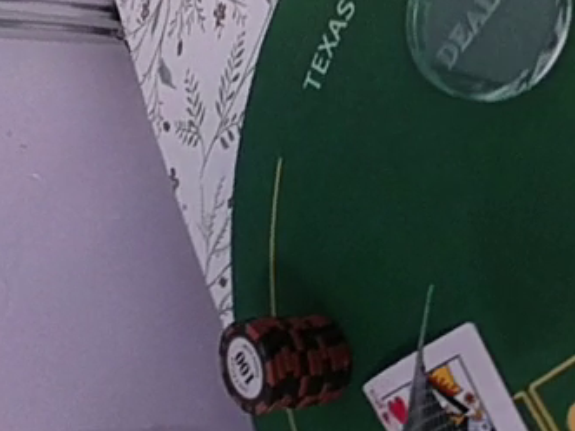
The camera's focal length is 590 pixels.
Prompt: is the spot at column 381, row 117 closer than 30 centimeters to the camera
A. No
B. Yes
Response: B

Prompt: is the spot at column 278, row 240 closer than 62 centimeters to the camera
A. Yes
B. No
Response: A

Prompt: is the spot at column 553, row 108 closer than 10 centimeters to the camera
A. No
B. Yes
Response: A

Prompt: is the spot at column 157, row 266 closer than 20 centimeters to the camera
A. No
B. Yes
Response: A

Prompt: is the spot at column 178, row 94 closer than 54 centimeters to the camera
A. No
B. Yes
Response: B

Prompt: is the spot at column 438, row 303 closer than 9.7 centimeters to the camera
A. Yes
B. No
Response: B

